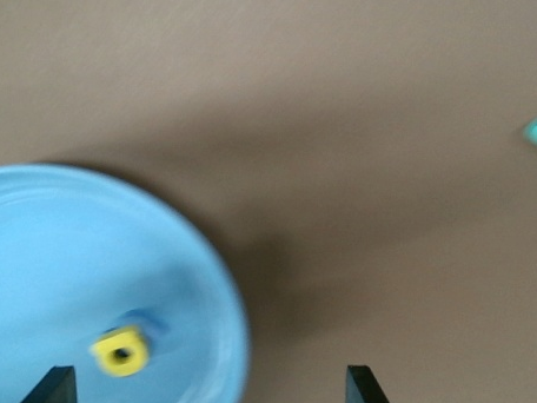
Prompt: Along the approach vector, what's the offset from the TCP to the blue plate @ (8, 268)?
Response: Roughly 3.0 in.

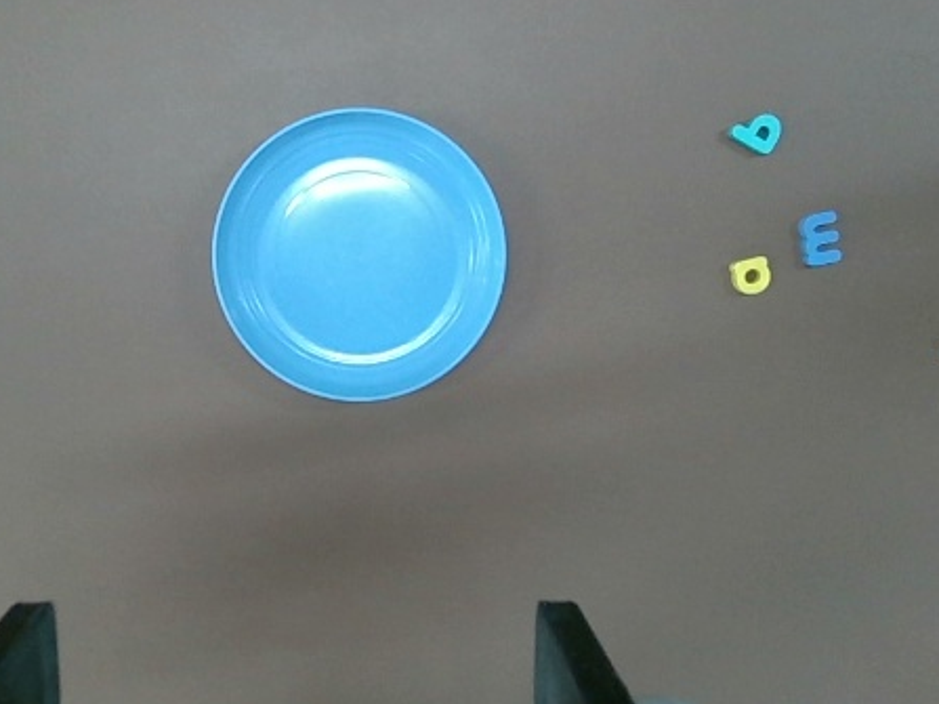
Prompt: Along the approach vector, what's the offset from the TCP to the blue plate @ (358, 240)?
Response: Roughly 16.1 in.

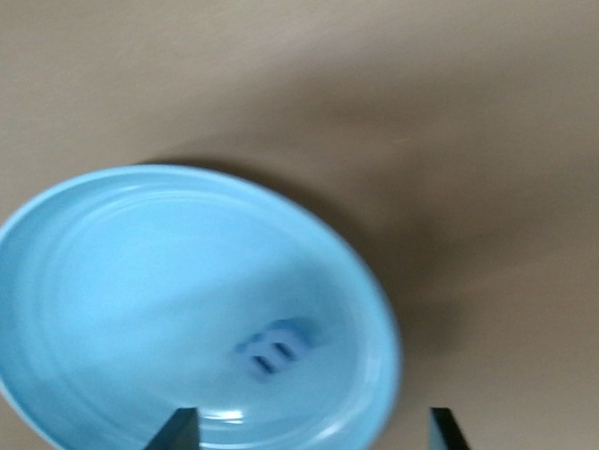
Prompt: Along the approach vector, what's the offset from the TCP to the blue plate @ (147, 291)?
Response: Roughly 2.0 in.

